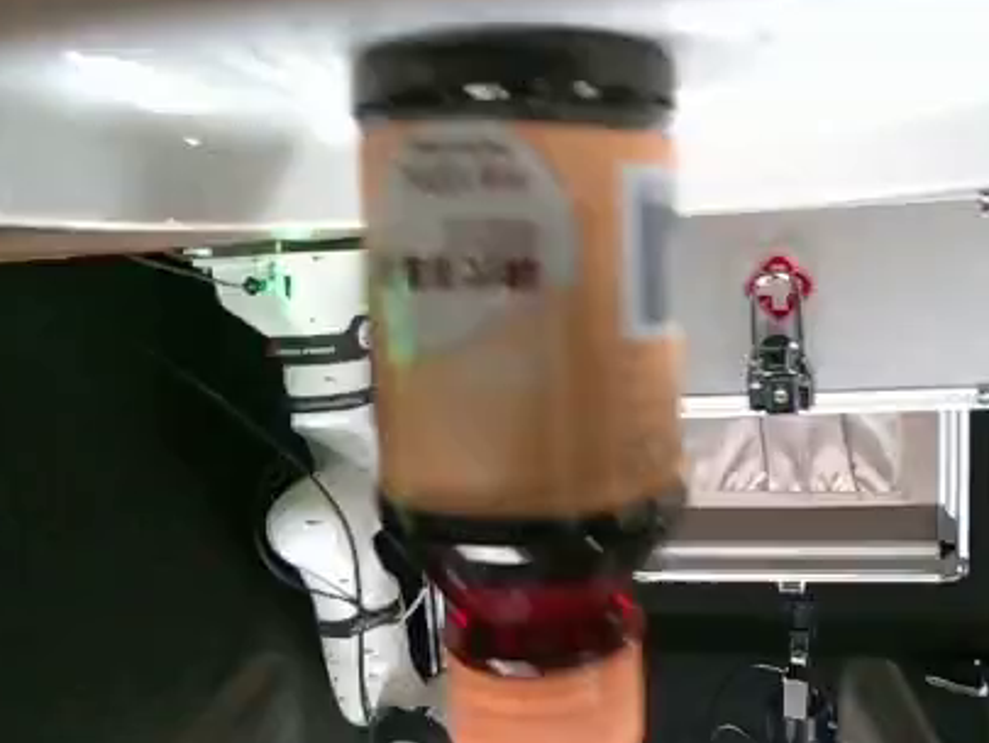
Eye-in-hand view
(1) Estimate the sideways and vertical offset of the upright iodophor seen at (x=518, y=394) from the gripper's line of sight. Use a full sentence.
Solution: The alignment correction needed for the upright iodophor seen at (x=518, y=394) in the end effector's frame is 4 millimeters left and 52 millimeters up.
